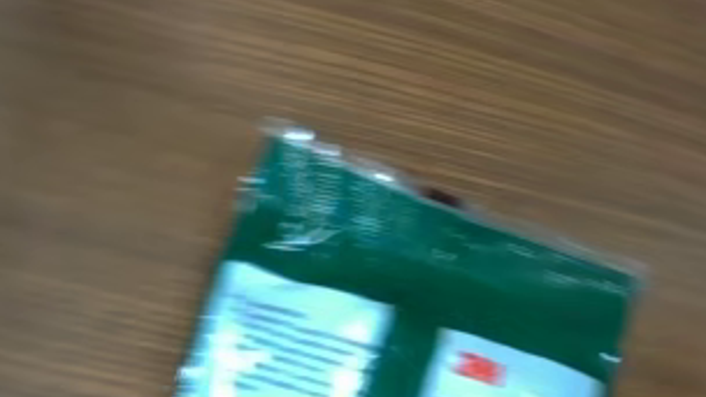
**Question:** Compute the depth of the surface at (704, 66) in camera coordinates. I need it in centimetres. Return JSON.
**Answer:** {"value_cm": 29.3}

**Question:** Camera-to-surface at (528, 191) range (centimetres)? Return JSON.
**Answer:** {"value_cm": 26.7}

**Question:** From the camera, how far is the surface at (179, 210) (centimetres)? Return JSON.
**Answer:** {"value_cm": 23.8}

**Question:** The surface at (704, 66) and the surface at (200, 77): distance (centimetres)? Return JSON.
**Answer:** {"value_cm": 18.9}

**Question:** I want to know how far the surface at (173, 38) is from the camera. I need it in centimetres. Return JSON.
**Answer:** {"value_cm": 24.8}

**Question:** How much distance separates the camera from the surface at (56, 193) (centimetres)? Return JSON.
**Answer:** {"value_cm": 23.1}

**Question:** Taking depth into account, what's the distance between the surface at (405, 26) and the surface at (179, 210) (centimetres)? Return JSON.
**Answer:** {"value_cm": 10.0}

